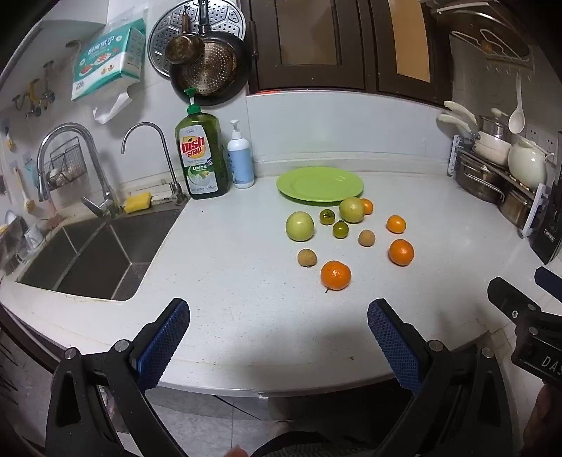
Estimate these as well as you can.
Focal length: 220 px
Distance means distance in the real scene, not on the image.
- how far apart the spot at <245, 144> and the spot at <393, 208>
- about 15.5 inches
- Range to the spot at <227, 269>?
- about 13.1 inches
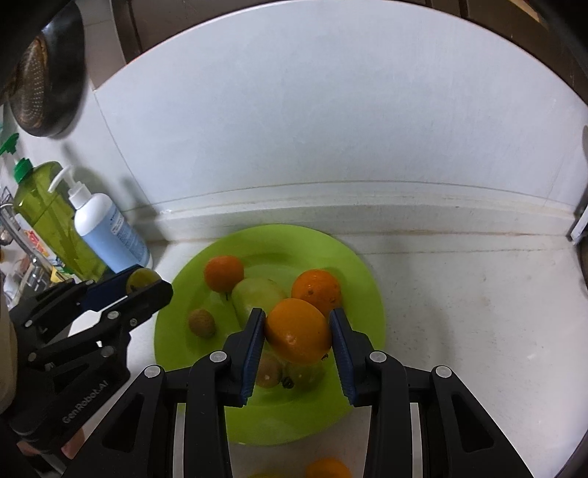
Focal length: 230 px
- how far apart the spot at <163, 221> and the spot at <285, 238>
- about 7.0 inches
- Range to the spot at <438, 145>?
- about 6.8 inches
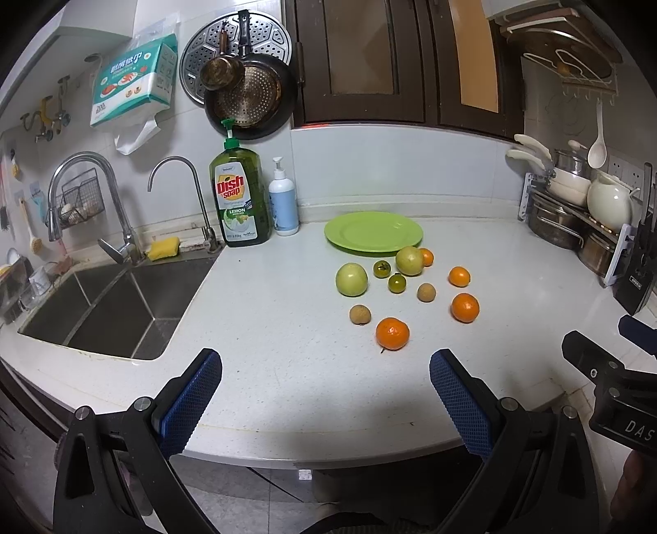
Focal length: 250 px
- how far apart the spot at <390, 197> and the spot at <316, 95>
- about 13.8 inches
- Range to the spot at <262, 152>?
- about 22.3 inches
